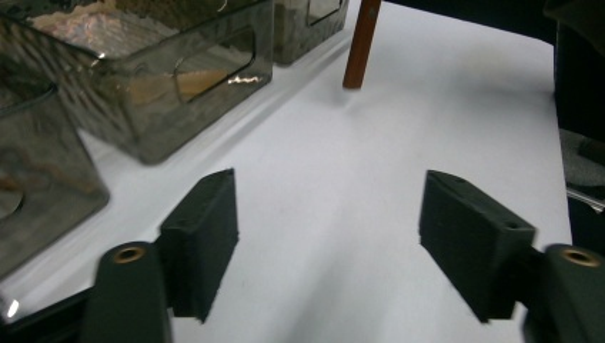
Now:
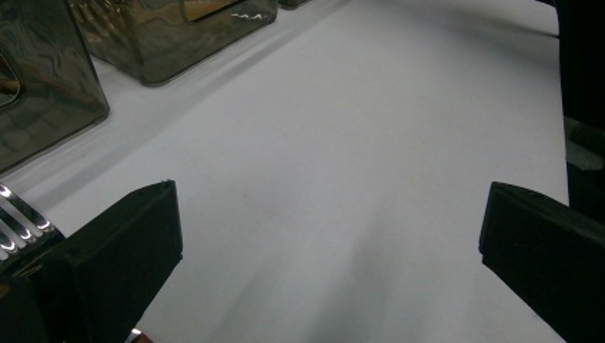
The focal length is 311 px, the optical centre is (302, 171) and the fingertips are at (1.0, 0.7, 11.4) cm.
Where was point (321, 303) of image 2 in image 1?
out of view
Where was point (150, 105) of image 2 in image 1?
[149, 185]
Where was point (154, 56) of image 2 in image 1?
[153, 134]
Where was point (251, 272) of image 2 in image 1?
out of view
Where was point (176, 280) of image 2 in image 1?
out of view
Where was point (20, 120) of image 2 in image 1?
[25, 218]
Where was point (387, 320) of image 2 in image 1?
out of view
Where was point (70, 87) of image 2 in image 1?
[72, 179]
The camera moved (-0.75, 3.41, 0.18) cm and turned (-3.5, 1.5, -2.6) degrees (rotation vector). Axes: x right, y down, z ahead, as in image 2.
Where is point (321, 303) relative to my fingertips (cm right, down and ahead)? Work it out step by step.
Same point in image 1: out of view, so can't triangulate
Depth by eye ~ 13.2 cm
Right of the camera = (x - centre x) * depth / focal length = (321 - 302) * 13.2 / 311 = 0.8 cm
Down from the camera = (y - centre y) * depth / focal length = (303 - 171) * 13.2 / 311 = 5.6 cm
Offset = (right, down, depth) - fingertips = (0.8, 5.6, 13.2) - (1.0, 0.7, 11.4) = (-0.2, 4.9, 1.8) cm
Would closing now pinch that exact spot? no
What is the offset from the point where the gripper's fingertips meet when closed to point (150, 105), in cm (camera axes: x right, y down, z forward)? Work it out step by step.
Same point in image 1: (149, 185)
Lens distortion: small
Without the rotation = (149, 185) rotated by (3.5, -1.5, 2.6) degrees = (139, 159)
Shift in y = 159 - 105 = 54 px
Pixels from centre = 159 - 171 = -12 px
Depth = (focal length * move down - pixels from centre * move ahead) / shift = (311 * 3.41 - (-12) * 0.18) / 54 = (1060.51 - (-2.16)) / 54 = 1062.67 / 54 = 19.7 cm
Right of the camera = (x - centre x) * depth / focal length = (150 - 302) * 19.7 / 311 = -9.6 cm
Down from the camera = (y - centre y) * depth / focal length = (105 - 171) * 19.7 / 311 = -4.2 cm
Offset = (right, down, depth) - fingertips = (-9.6, -4.2, 19.7) - (1.0, 0.7, 11.4) = (-10.6, -4.9, 8.3) cm
Would closing now pinch that exact spot? no
